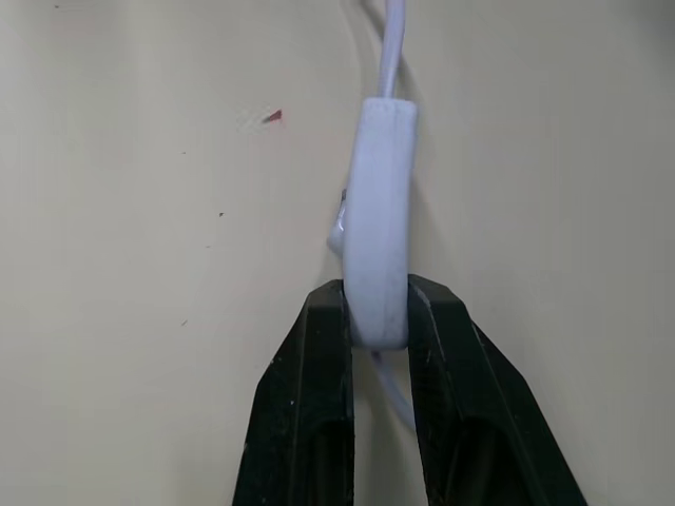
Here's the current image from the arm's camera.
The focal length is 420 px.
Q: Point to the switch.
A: x=378, y=241
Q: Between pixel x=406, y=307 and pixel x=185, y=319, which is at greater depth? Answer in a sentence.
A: It's pixel x=185, y=319.
